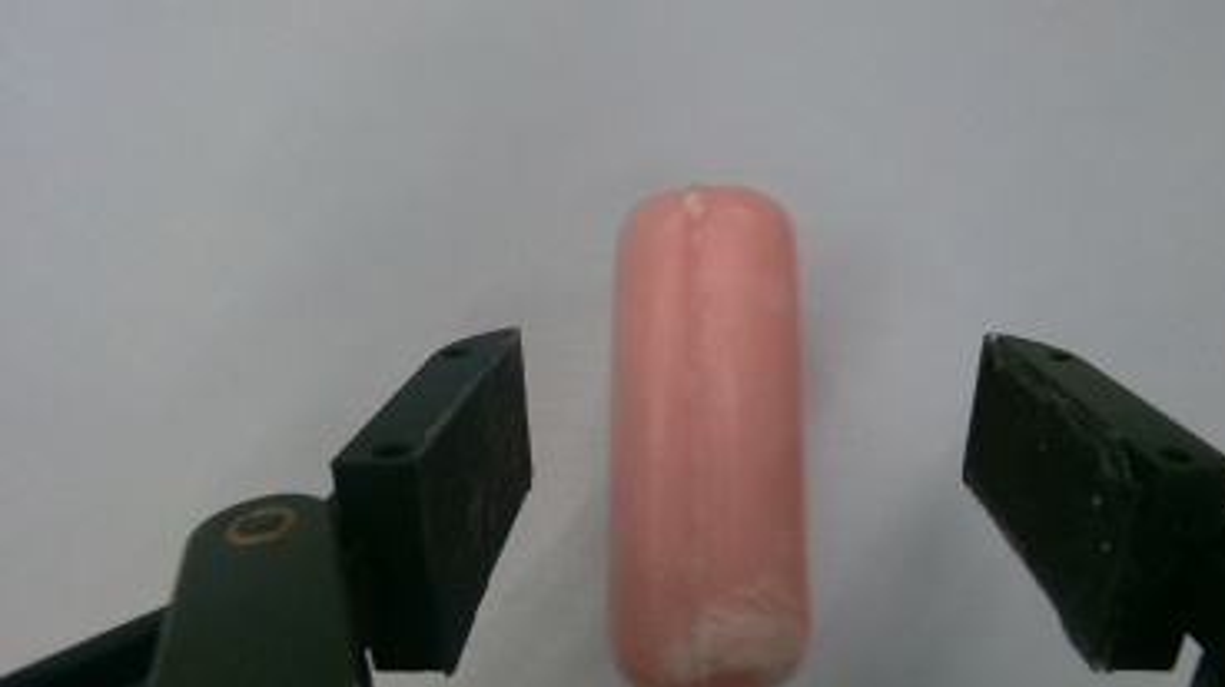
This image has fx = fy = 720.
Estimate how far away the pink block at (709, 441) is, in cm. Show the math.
True span ≈ 2.9 cm
Endpoints: (612, 441), (801, 441)
Span in the image = 801 − 612 = 189 px
Distance = focal length × true span ÷ span in the image = 720 × 2.9 ÷ 189 = 11.0 cm
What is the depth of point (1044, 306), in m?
0.167
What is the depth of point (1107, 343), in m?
0.166
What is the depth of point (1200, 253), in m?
0.171
